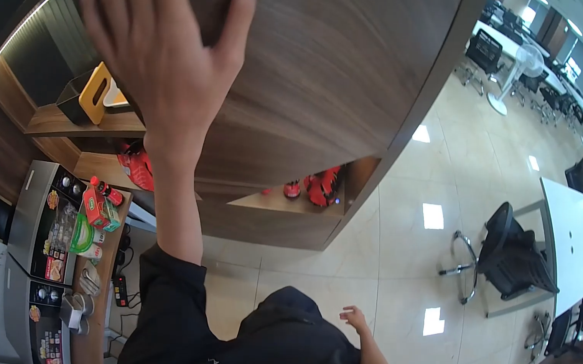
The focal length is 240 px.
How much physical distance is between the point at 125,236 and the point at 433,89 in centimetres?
194.5

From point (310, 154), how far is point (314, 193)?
48.7 cm

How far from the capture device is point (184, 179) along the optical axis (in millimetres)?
187

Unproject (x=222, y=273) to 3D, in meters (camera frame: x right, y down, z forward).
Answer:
(-0.476, 0.635, 1.500)

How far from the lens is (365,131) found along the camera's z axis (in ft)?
1.158

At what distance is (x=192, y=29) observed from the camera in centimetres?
10.1

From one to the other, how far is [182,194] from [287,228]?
3.042 ft

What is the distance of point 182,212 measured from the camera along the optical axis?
219mm

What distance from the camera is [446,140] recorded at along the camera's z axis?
6.669 feet

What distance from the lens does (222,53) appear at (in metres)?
0.127

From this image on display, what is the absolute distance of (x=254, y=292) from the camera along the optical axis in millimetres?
1424

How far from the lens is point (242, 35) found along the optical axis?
127mm

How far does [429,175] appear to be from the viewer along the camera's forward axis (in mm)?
1814

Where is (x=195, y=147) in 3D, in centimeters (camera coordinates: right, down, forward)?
(-7.3, -2.6, 16.8)

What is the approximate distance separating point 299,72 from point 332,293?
4.981ft

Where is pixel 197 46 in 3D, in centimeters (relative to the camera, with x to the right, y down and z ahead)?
(-5.4, -7.8, 11.1)
